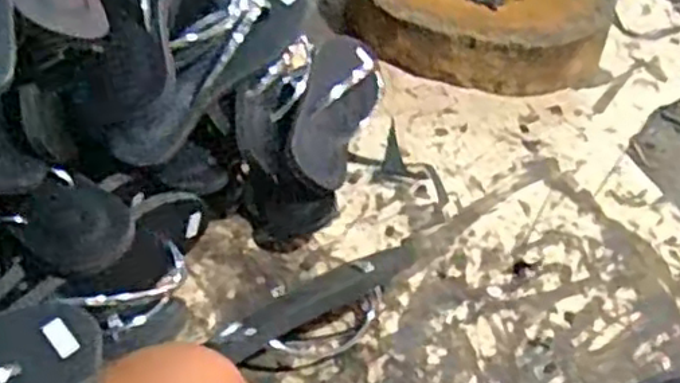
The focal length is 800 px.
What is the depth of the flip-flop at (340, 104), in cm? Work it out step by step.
Endpoints: (360, 42), (303, 176)
True span ~ 15.7 cm
Span in the image = sqrt((360 - 303)**2 + (176 - 42)**2) = 146 px
Depth = focal length * true span / span in the image = 800 * 15.7 / 146 = 86.0 cm
